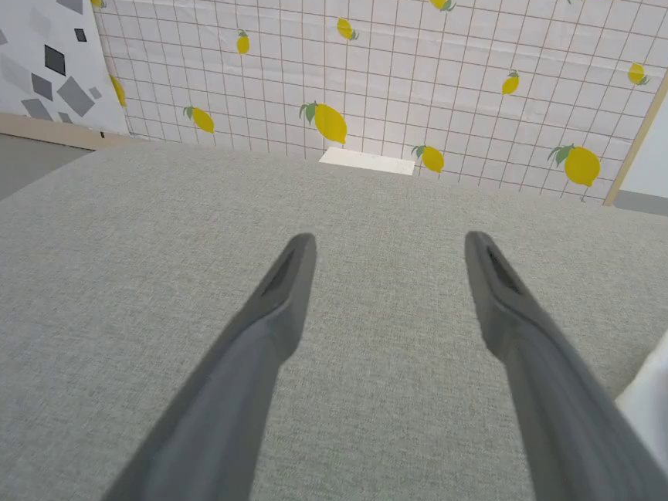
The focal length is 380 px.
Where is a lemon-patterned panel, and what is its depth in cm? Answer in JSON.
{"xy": [384, 53], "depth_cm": 80.0}
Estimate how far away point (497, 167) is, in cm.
89.7
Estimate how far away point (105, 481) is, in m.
0.149
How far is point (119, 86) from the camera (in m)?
0.961
